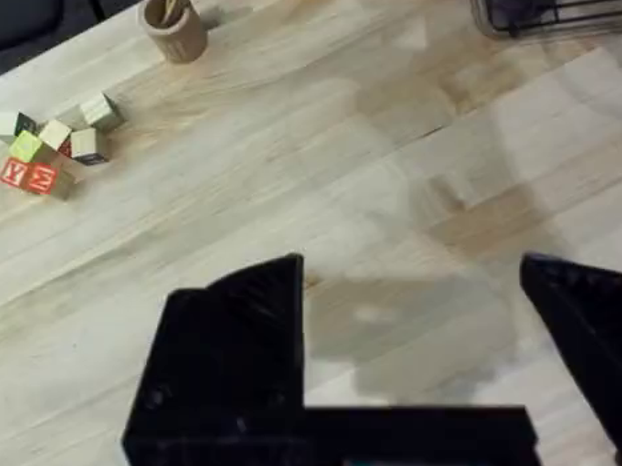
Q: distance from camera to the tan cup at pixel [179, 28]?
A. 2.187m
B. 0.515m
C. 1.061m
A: B
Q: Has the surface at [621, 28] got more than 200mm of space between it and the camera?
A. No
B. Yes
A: B
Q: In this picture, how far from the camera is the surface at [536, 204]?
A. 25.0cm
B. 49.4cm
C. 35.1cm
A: B
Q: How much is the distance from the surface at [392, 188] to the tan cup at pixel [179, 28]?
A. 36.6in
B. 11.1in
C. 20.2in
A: B
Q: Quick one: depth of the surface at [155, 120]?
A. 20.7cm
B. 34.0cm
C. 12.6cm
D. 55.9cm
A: D
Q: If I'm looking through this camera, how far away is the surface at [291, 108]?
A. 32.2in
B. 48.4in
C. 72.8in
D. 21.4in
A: D
